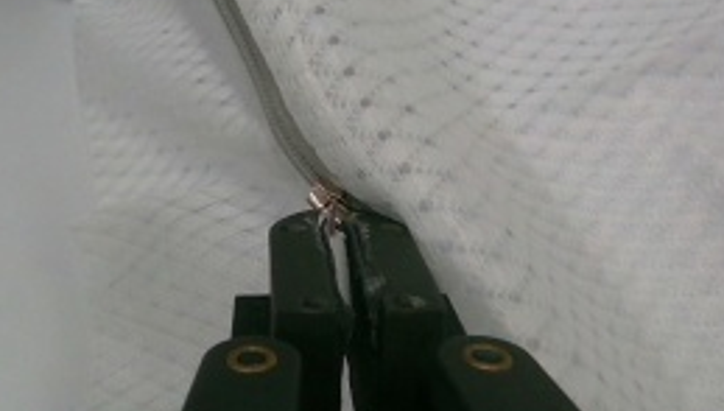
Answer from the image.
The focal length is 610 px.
(1) Which sits in front relative to the camera, the spot at pixel (526, 370) or the spot at pixel (46, 395)?
Solution: The spot at pixel (526, 370), it seems.
(2) I need to know which is nearer the camera, the grey zipper seen at (252, 65) or the spot at pixel (599, 107).
Solution: Pretty sure it's the grey zipper seen at (252, 65).
(3) Distance, the spot at pixel (225, 384) to the grey zipper seen at (252, 65)?
Solution: roughly 0.083 m
(4) depth from camera for the spot at pixel (691, 85)
Solution: Approximately 0.152 m.
(5) The spot at pixel (225, 384) — depth?
Solution: Depth: 0.066 m.
(6) For my depth test, please say which of the spot at pixel (191, 325) and the spot at pixel (124, 79) is the farther object.
Solution: The spot at pixel (124, 79), by depth.
(7) What's the spatial distance between the spot at pixel (124, 79) and the spot at pixel (691, 85)?
Solution: Estimated: 0.152 m.
